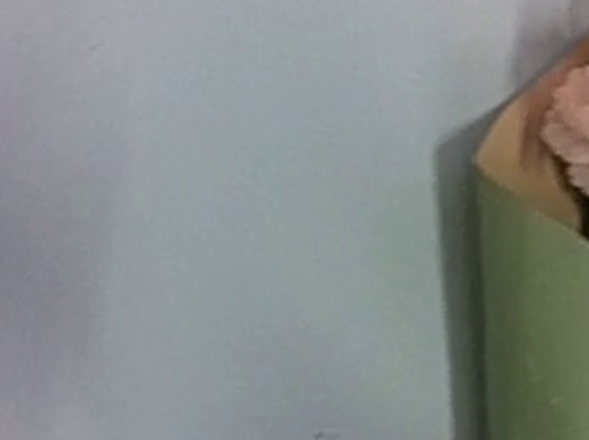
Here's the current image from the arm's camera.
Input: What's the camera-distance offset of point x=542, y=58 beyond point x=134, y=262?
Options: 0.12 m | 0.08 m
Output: 0.08 m
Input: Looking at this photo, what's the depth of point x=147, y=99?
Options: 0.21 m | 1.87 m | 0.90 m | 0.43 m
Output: 0.21 m
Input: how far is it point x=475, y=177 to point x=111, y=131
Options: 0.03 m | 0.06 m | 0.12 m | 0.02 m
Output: 0.12 m
